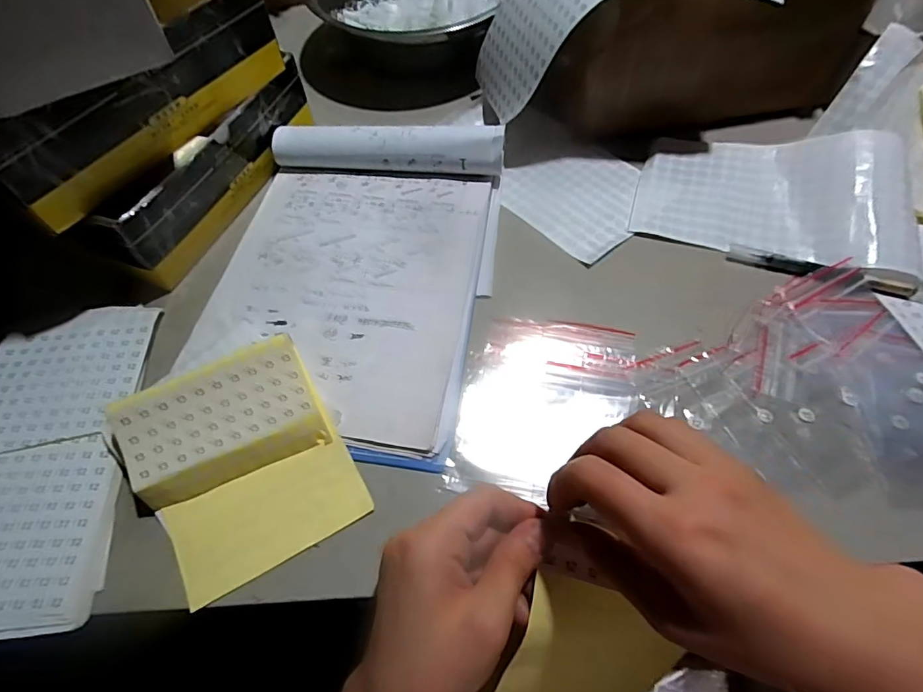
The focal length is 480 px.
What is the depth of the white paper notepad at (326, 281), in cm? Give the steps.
Opposite edges: (406, 127), (349, 447)
True size ≈ 26.8 cm
Apparent size = √((406 − 349)² + (447 − 127)²) = 325 px
Distance from the camera = focal length × true size ÷ apparent size = 480 × 26.8 ÷ 325 = 39.6 cm
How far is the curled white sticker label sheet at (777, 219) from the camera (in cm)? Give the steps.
Opposite edges: (638, 177), (919, 232)
True size ≈ 24.5 cm
Apparent size = √((919 − 638)² + (232 − 177)²) = 286 px
Distance from the camera = focal length × true size ÷ apparent size = 480 × 24.5 ÷ 286 = 41.1 cm
